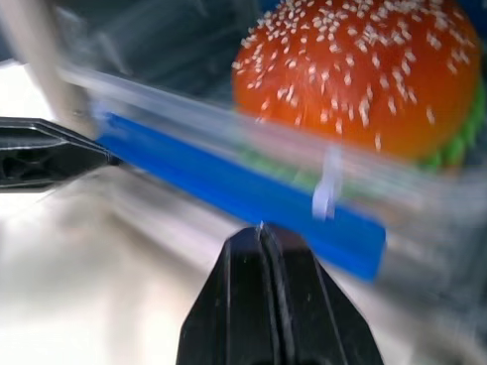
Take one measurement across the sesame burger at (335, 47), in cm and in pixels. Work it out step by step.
True span ≈ 9.7 cm
Edges: (254, 26), (482, 87)
Span in the image = √((482 − 254)² + (87 − 26)²) = 236 px
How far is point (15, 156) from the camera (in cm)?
15.6
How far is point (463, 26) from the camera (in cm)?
15.0
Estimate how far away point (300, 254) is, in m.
0.08
